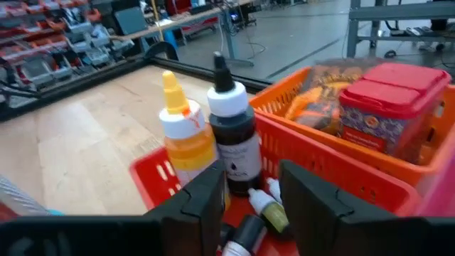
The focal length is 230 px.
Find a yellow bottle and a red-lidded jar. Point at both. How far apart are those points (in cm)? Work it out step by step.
Yellow bottle: pixel (190, 145), depth ≈ 14.6 cm
Red-lidded jar: pixel (389, 102), depth ≈ 13.5 cm
Gap across the image ≈ 12.2 cm
Depth gap = 14.6 - 13.5 = 1.1 cm
Straight-line distance = √(gap across the image² + depth gap²) = √(12.2² + 1.1²) = 12.2 cm
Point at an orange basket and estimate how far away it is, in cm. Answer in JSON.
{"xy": [271, 102], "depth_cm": 24.2}
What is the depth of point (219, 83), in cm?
15.2
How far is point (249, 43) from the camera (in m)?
3.77
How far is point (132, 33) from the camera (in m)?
1.99
